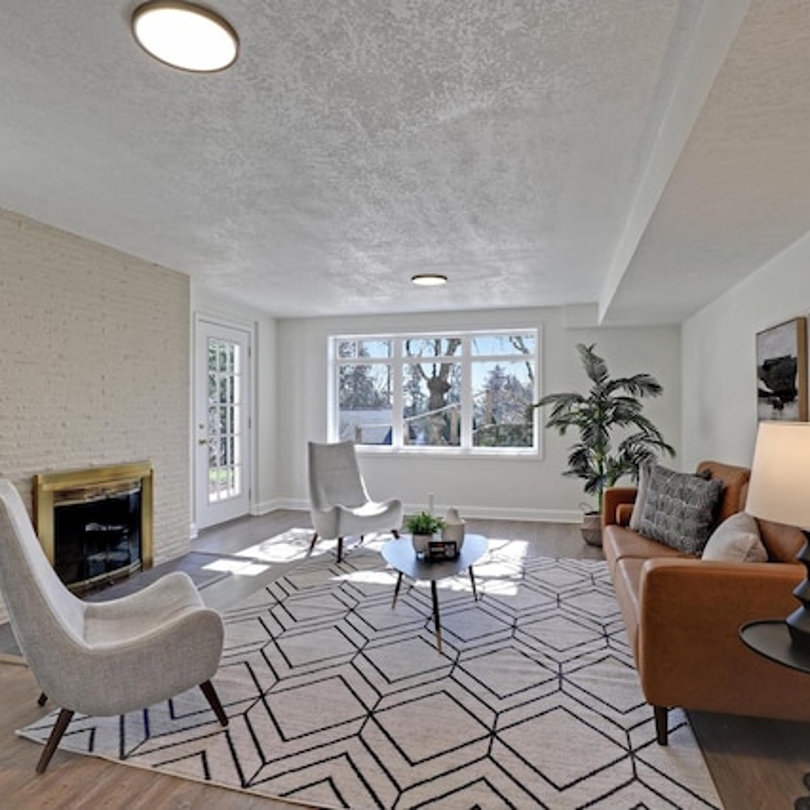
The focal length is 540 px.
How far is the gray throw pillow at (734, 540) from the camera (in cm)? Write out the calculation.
Edge pixels: (701, 554), (768, 554)
Physical span ≈ 28.6 cm
Apparent span = 768 − 701 = 67 px
Depth = focal length × physical span ÷ apparent span = 540 × 28.6 ÷ 67 = 230.5 cm
